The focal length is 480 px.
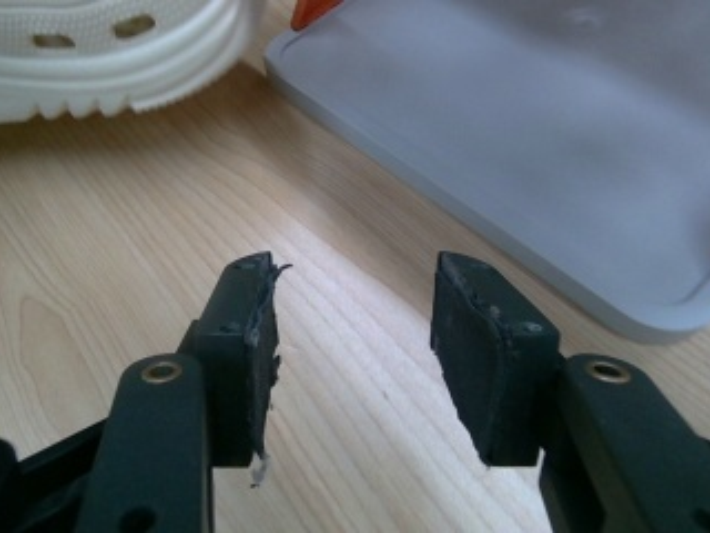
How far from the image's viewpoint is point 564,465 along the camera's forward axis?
0.230 ft

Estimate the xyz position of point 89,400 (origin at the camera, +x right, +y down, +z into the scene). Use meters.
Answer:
(-0.105, 0.053, 0.183)

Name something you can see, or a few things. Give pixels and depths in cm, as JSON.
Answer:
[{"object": "grey box", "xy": [555, 134], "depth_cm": 22.0}, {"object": "worktop", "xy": [47, 276], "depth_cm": 21.4}]

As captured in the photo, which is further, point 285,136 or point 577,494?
point 285,136

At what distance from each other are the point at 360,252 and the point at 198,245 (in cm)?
7.4

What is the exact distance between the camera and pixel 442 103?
235 millimetres

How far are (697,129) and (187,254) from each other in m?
0.23

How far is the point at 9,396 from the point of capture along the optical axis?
7.34 inches

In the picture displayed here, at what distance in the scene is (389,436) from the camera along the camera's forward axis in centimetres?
16.9

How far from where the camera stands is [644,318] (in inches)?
6.81

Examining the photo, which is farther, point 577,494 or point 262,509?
point 262,509

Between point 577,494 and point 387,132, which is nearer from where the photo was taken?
point 577,494

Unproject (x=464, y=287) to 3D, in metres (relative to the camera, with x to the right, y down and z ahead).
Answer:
(0.020, 0.004, 0.089)

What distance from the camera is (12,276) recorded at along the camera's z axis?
0.22 m

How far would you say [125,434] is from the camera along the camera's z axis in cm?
5.7

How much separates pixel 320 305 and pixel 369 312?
0.066ft

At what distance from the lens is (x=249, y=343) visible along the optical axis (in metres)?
0.07
